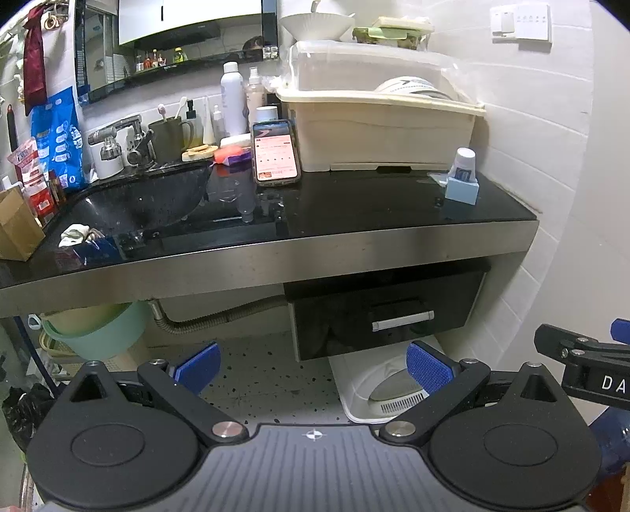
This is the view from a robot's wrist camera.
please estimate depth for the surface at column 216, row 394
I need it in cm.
98.3
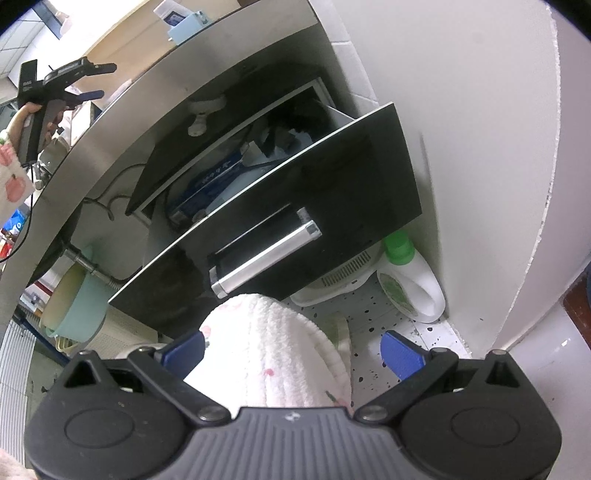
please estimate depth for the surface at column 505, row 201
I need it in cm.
20.4
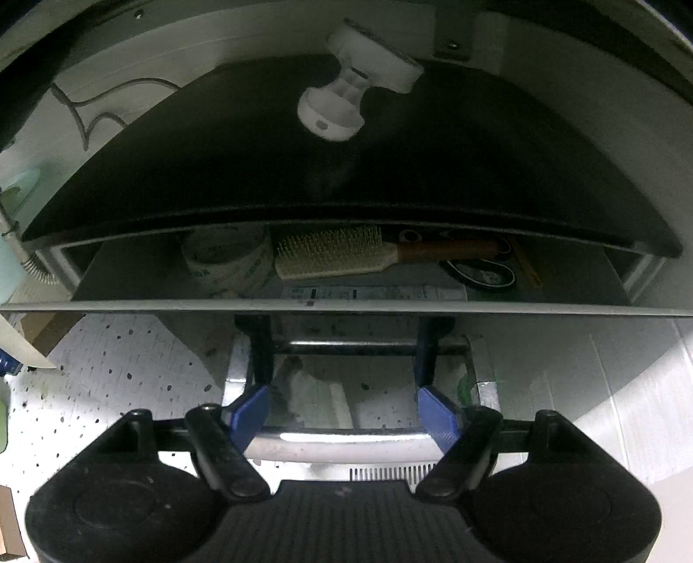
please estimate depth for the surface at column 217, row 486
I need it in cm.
5.4
